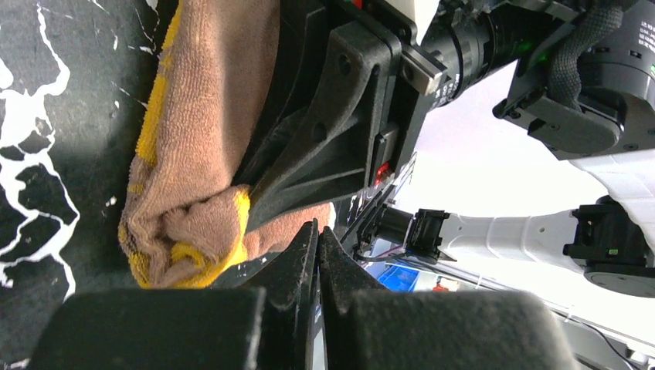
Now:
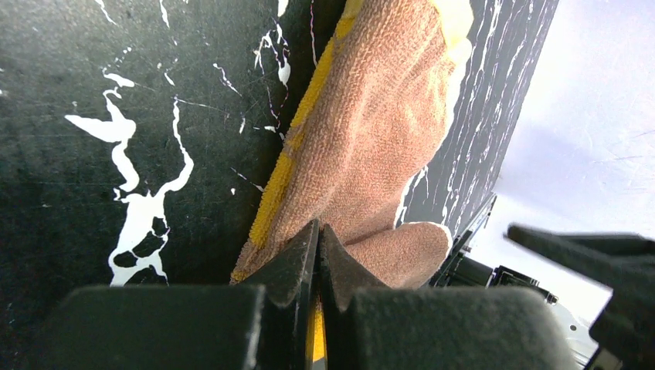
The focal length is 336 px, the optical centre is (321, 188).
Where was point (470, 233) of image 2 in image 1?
[393, 186]
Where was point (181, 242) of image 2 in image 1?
[68, 145]
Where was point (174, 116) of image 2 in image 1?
[39, 23]
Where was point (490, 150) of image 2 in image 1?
hidden
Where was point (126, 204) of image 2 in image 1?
[3, 100]
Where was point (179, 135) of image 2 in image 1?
[49, 41]
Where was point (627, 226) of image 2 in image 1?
[521, 167]
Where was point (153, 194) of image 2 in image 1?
[30, 94]
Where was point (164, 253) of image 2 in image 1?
[53, 153]
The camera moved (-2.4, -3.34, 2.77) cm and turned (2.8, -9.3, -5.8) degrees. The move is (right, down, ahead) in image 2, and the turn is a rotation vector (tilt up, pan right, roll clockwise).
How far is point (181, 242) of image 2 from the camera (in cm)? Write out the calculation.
In image 1: (68, 145)
Lens distortion: small
Corrected for the turn = (68, 145) rotated by (-2.8, 9.3, 5.8) degrees = (150, 145)
Disparity in y = 145 - 242 = -97 px
Pixels from centre = 145 - 188 = -43 px
Depth = (focal length * move down - pixels from centre * move ahead) / disparity = (336 * (-3.34) - (-43) * 2.77) / (-97) = (-1122.24 - (-119.11)) / (-97) = -1003.13 / (-97) = 10.3 cm
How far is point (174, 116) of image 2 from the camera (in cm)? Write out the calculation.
In image 1: (39, 23)
Lens distortion: small
Corrected for the turn = (39, 23) rotated by (-2.8, 9.3, 5.8) degrees = (141, 37)
Disparity in y = 37 - 116 = -79 px
Pixels from centre = 37 - 188 = -151 px
Depth = (focal length * move down - pixels from centre * move ahead) / disparity = (336 * (-3.34) - (-151) * 2.77) / (-79) = (-1122.24 - (-418.27)) / (-79) = -703.97 / (-79) = 8.9 cm
